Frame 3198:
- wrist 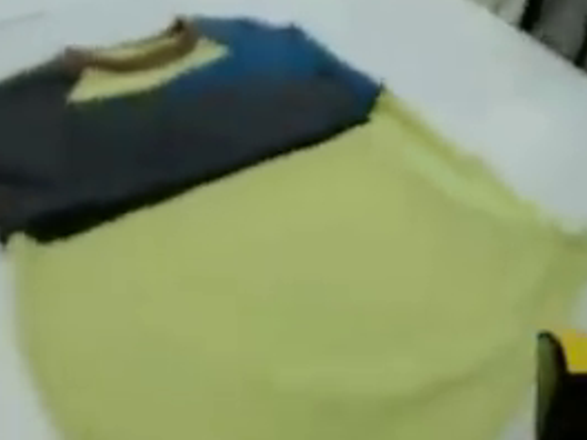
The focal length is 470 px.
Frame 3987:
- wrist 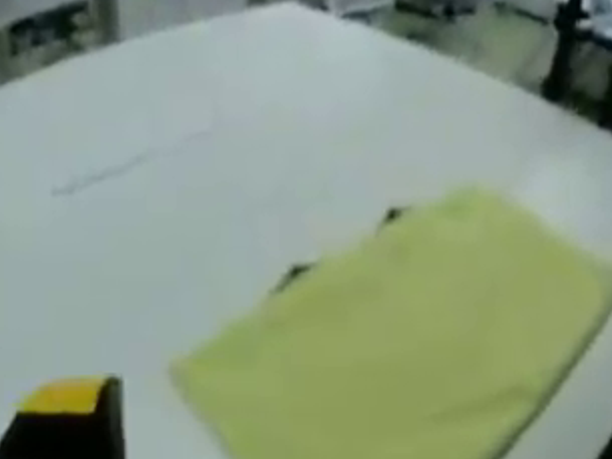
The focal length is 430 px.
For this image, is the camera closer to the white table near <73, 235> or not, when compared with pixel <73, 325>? no
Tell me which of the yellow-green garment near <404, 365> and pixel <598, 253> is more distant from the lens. pixel <598, 253>
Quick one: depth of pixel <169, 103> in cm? 64
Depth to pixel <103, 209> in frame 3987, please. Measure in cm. 45
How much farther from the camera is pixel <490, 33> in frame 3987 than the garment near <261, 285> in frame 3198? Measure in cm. 311
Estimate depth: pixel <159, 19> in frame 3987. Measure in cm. 205
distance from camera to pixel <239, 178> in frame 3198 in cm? 31
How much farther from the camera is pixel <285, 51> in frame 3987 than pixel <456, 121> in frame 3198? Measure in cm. 40
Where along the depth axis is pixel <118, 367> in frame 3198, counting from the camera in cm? 21
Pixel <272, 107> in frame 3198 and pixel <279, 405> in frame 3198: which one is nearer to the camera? pixel <279, 405> in frame 3198
